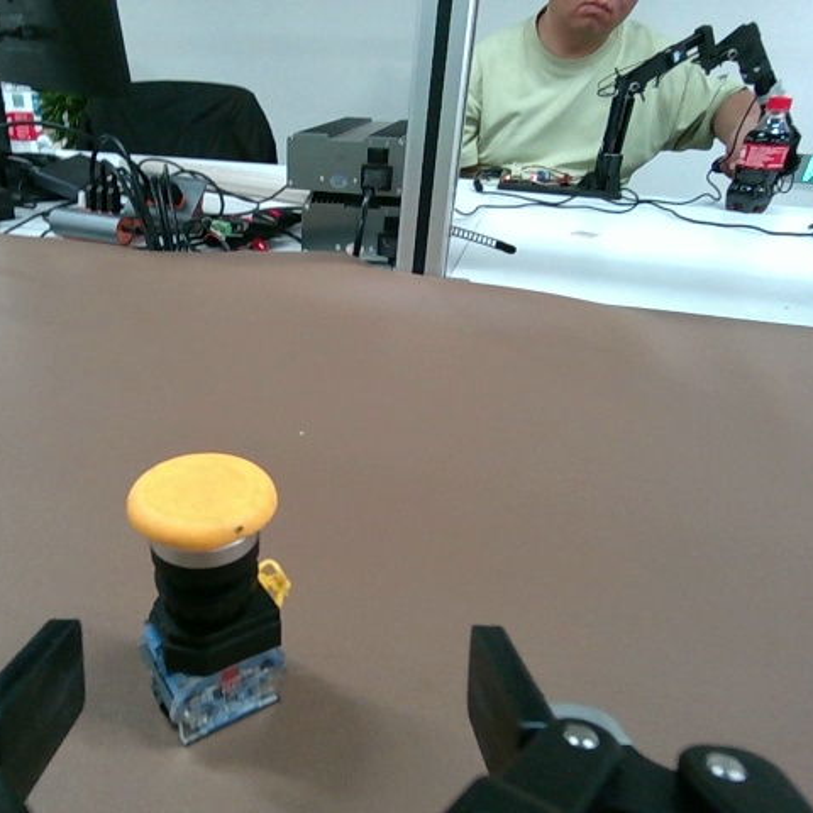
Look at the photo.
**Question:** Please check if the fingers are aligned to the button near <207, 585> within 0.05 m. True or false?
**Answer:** True

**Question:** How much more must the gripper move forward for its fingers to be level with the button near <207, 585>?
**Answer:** Roughly 0.005 m.

